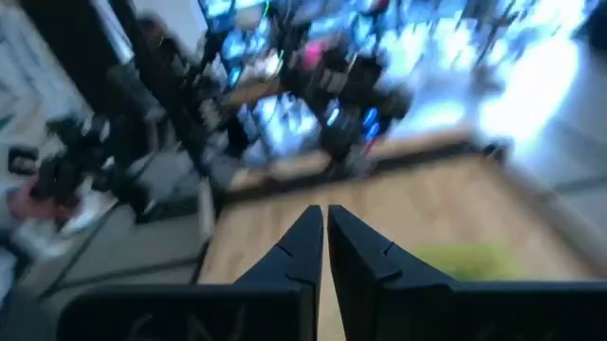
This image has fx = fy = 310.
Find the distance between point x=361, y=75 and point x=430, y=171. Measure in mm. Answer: Around 417 mm.
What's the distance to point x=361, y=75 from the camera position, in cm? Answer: Around 57.5 cm.
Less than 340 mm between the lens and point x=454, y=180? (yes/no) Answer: No.
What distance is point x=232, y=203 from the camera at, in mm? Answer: Around 949 mm.
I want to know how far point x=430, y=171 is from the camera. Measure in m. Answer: Around 0.859 m.
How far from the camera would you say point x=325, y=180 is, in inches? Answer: Around 36.4 in.
